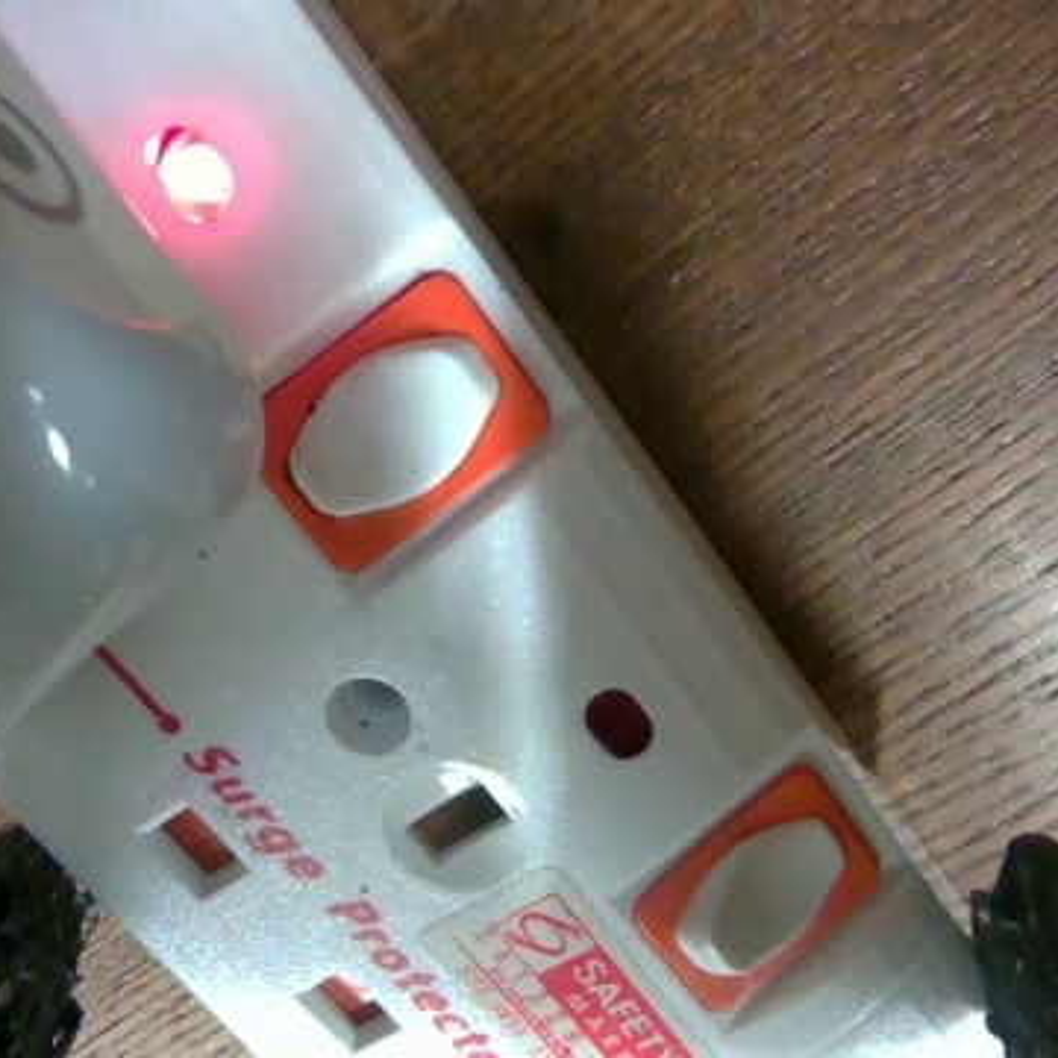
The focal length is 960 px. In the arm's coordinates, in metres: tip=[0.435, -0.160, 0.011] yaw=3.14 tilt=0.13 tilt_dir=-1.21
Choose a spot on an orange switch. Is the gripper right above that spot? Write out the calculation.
Orange switch: at (765, 886)
Where the gripper would land: (536, 876)
Error right in the picture: about 0.021 m
Error up in the picture: about 0.004 m
Picture right, in the arm's axes = (cos(yaw), sin(yaw)) = (cos(3.14), sin(3.14)) = (-1.000, 0.002)
Picture up, in the arm's axes = (-sin(yaw), cos(yaw)) = (-0.002, -1.000)
Move = error right * picture right + error up * picture up = 0.021 * (-1.000, 0.002) + 0.004 * (-0.002, -1.000) = (-0.021, -0.004) m
New position = tip + move = (0.435, -0.160) + (-0.021, -0.004) = (0.414, -0.164) m
Length of the move = sqrt((-0.021)^2 + (-0.004)^2) = 0.021 m
Lined up (within 0.02 m)? 0.021 >= 0.02, so no
